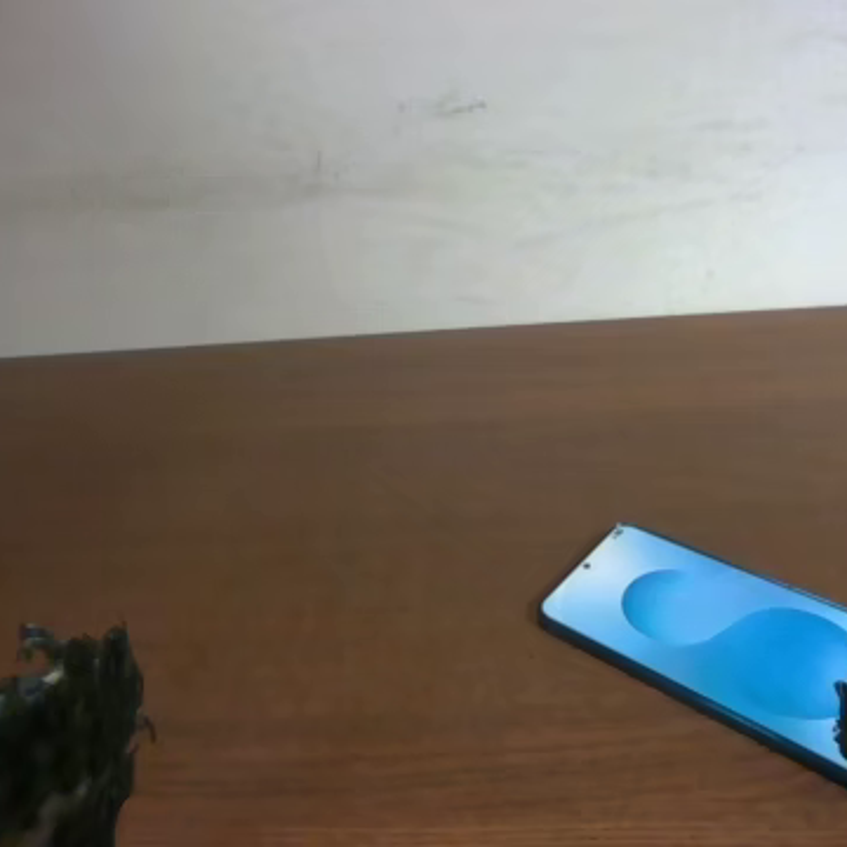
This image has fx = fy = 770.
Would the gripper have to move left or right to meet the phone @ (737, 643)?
right

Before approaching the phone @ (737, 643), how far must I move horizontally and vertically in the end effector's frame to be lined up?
right 4 in, then down 6 in

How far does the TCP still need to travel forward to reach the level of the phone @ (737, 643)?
about 7 in

